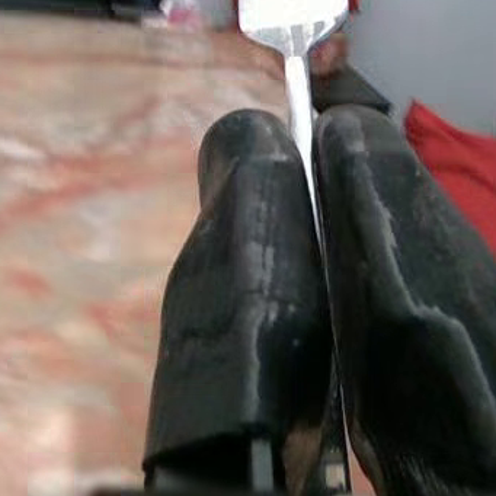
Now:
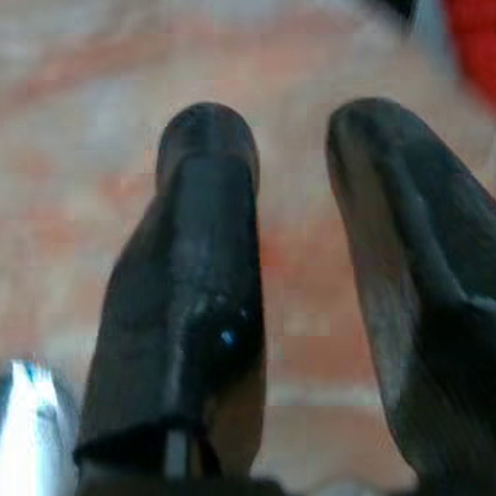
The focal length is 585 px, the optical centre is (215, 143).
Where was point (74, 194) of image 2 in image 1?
[70, 313]
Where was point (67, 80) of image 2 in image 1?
[67, 191]
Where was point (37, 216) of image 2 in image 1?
[33, 333]
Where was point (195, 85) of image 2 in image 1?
[187, 208]
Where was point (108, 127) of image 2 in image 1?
[104, 245]
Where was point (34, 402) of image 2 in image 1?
out of view
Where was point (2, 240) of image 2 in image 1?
out of view
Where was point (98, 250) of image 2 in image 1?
[89, 376]
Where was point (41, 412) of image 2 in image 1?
out of view
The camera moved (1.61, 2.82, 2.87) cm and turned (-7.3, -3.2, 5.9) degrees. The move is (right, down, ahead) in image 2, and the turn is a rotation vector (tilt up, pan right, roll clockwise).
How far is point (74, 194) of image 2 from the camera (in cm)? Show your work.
Same point in image 1: (70, 313)
Lens distortion: small
Corrected for the turn = (70, 313) rotated by (7.3, 3.2, -5.9) degrees = (122, 245)
Disparity in y = 245 − 194 = 51 px
Pixels from centre = 245 − 143 = 102 px
Depth = (focal length × move down − pixels from centre × move ahead) / disparity = (585 × 2.82 − 102 × 2.87) / 51 = (1649.7 − 292.74) / 51 = 1356.96 / 51 = 26.6 cm
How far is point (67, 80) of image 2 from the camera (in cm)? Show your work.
Same point in image 1: (67, 191)
Lens distortion: small
Corrected for the turn = (67, 191) rotated by (7.3, 3.2, -5.9) degrees = (104, 129)
Disparity in y = 129 − 80 = 49 px
Pixels from centre = 129 − 143 = -14 px
Depth = (focal length × move down − pixels from centre × move ahead) / disparity = (585 × 2.82 − (-14) × 2.87) / 49 = (1649.7 − (-40.18)) / 49 = 1689.88 / 49 = 34.5 cm
